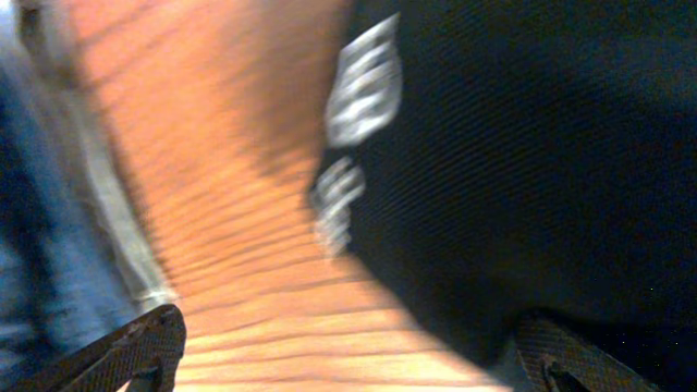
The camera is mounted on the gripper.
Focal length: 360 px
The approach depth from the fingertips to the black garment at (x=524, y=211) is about 0.008 metres.
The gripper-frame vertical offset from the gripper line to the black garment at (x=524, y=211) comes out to 0.029 metres up.
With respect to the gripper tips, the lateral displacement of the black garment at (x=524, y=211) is 0.045 metres right.
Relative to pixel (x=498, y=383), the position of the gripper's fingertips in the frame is higher.
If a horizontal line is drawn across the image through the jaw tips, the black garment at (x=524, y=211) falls above it.
